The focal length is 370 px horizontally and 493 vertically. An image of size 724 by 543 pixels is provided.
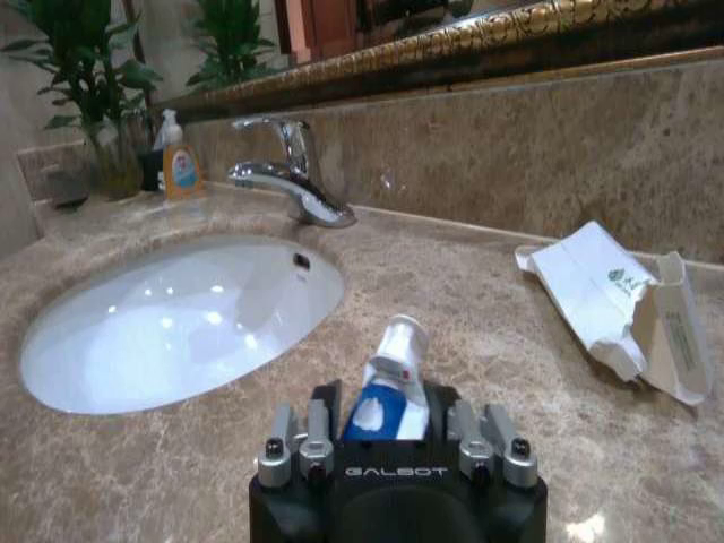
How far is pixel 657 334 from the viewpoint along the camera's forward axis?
0.200 metres

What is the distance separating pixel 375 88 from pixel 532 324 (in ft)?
1.241

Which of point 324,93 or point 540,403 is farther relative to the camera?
point 324,93

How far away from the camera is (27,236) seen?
3.801 feet

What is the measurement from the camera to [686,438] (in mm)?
180

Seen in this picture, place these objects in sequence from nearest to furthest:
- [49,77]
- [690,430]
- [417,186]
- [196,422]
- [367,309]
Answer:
[690,430]
[196,422]
[367,309]
[417,186]
[49,77]

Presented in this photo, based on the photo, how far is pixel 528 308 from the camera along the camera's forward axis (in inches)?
11.73

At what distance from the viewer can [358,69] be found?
0.544 meters

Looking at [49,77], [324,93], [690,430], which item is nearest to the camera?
[690,430]

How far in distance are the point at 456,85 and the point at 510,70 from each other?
0.231ft

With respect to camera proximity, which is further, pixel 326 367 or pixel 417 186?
pixel 417 186

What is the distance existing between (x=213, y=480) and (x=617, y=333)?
23.2cm

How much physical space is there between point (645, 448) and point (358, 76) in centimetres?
49.9

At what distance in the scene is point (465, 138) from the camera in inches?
17.74

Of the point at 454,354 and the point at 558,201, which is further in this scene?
the point at 558,201

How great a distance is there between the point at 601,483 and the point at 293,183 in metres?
0.455

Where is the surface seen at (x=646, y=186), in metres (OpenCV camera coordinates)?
(0.254, -0.063, 0.327)

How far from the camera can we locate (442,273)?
0.374 m

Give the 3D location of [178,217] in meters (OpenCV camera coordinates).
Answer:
(-0.383, -0.094, 0.755)

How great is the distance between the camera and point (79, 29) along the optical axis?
875 millimetres

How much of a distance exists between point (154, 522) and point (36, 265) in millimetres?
584

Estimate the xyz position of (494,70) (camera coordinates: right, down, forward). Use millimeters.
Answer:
(146, -174, 408)

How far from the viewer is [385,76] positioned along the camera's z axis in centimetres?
52.0
